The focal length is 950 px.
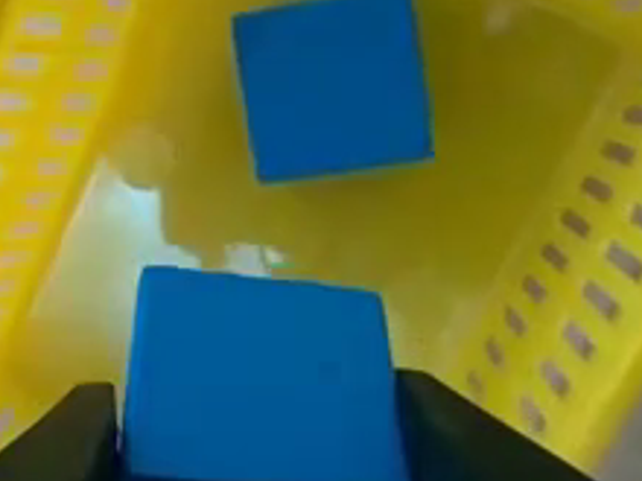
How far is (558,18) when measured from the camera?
188 mm

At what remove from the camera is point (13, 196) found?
17.4cm

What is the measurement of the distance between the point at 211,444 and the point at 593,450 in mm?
75

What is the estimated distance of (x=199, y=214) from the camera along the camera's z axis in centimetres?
20.1

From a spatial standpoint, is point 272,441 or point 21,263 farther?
point 21,263

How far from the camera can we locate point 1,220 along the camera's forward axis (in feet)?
0.571

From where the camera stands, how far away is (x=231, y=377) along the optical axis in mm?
96

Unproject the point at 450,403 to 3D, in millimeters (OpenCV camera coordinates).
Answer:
(13, 17, 100)

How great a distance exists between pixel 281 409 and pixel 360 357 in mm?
12

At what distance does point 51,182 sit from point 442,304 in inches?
3.31

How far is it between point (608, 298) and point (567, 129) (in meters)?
0.048

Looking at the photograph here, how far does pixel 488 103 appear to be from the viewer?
193 millimetres

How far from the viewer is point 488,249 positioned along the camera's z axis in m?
0.199

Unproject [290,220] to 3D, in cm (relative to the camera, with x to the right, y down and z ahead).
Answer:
(-0.7, -0.4, 20.0)

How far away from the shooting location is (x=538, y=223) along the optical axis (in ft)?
0.643

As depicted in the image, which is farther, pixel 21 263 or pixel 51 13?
pixel 21 263

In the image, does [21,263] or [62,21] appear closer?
[62,21]
